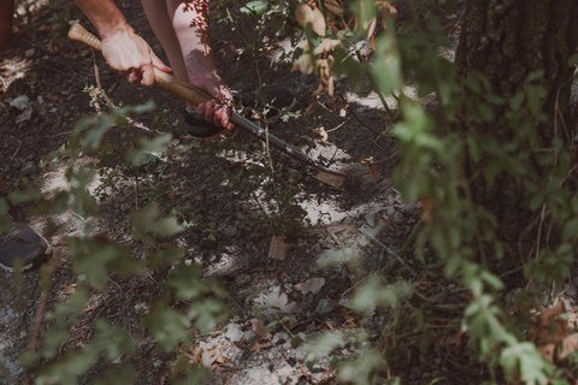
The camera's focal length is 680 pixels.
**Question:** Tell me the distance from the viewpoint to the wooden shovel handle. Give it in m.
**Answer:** 1.52 m

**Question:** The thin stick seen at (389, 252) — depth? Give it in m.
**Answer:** 1.31 m

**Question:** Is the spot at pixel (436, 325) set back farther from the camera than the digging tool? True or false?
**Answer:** false

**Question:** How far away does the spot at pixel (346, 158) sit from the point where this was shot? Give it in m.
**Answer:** 1.59 m

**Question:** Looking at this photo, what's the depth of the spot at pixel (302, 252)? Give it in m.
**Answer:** 1.39 m

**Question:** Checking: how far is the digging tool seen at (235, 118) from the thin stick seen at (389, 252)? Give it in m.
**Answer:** 0.45 m

